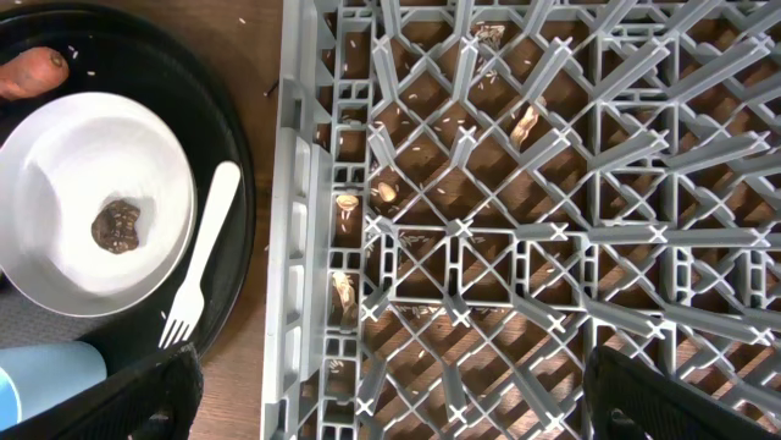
**If the round black tray seen at (x=142, y=65) were pushed directly away from the centre of the photo, which way would it move in the image, right or left?**
left

**If this photo were printed and then turned round through a half circle, which side would the round black tray seen at (x=142, y=65) be on, right or left?**
right

**If the photo is cropped starting at the upper edge, would the orange carrot be removed before the light blue cup?**
yes

